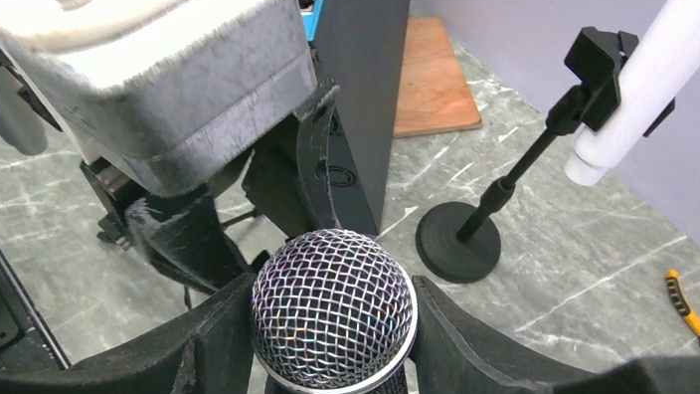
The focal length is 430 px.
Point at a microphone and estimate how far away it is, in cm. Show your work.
Position in the image: (335, 313)
Endpoints: (255, 349), (410, 349)
Span in the image = 410 - 255 = 155 px
True span ≈ 4.5 cm
Depth = focal length · true span / span in the image = 430 · 4.5 / 155 = 12.5 cm
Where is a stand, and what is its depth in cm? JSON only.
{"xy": [458, 237], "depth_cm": 54.0}
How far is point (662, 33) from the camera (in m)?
0.227
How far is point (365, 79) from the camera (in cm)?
41.7
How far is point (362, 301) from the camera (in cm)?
12.0
